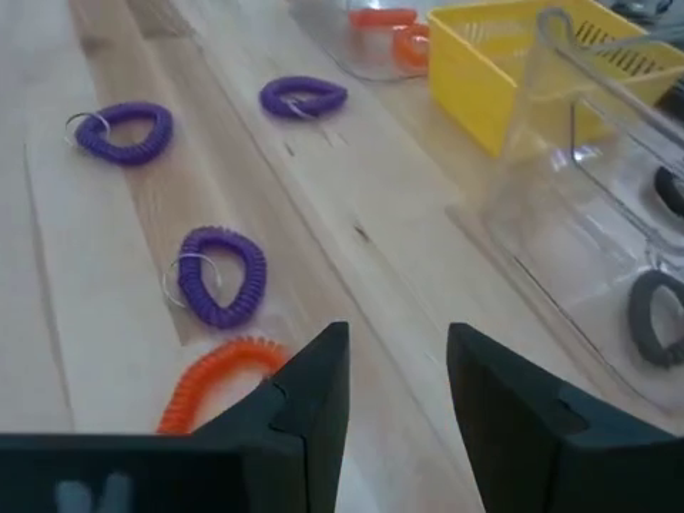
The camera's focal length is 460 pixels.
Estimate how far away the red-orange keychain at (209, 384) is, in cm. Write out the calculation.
Actual size ≈ 5.0 cm
Endpoints: (161, 419), (271, 341)
Apparent size = √((271 − 161)² + (419 − 341)²) = 135 px
Depth = focal length × actual size ÷ apparent size = 460 × 5.0 ÷ 135 = 17.0 cm
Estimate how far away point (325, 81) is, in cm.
31.6
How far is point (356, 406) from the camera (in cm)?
18.2
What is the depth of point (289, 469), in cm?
5.0
